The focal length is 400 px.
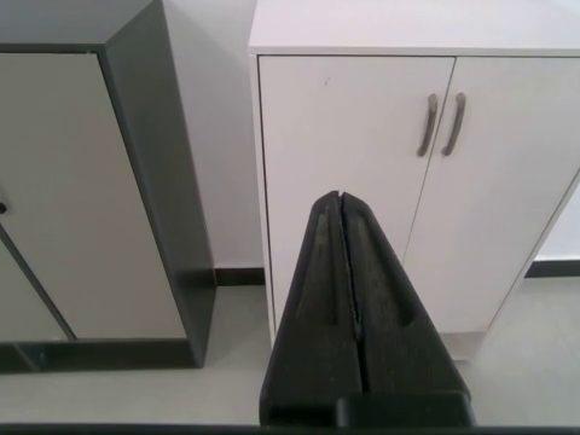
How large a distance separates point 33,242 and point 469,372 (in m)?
1.097

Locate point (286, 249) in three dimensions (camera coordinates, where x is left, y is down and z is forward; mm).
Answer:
(7, 62, 771)

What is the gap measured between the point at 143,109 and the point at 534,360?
1196mm

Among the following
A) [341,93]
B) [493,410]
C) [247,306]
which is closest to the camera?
[341,93]

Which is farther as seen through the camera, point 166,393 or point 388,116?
point 166,393

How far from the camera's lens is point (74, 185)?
2.182ft

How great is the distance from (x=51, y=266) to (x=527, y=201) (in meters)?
0.926

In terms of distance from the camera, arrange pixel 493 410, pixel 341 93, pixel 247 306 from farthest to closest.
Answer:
pixel 247 306 > pixel 493 410 > pixel 341 93

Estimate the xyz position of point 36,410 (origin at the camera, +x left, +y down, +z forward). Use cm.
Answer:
(63.6, 48.5, 101.3)

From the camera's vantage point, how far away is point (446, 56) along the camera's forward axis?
0.535 m

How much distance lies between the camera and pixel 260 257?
1263 mm

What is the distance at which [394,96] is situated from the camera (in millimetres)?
570

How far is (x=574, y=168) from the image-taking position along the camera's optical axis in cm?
67.1

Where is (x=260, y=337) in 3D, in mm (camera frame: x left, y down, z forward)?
(88, 353, 1166)

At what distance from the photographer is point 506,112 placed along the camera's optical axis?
595 millimetres

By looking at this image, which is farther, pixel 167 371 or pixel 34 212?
pixel 167 371

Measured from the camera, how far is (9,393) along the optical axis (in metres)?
1.062

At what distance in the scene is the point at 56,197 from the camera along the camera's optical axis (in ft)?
2.245

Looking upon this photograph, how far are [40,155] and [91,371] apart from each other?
28.11 inches

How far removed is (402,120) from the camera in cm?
59.8

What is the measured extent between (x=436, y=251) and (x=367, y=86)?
1.323 feet

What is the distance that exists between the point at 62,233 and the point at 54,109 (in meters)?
0.261

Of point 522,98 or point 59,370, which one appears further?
point 59,370
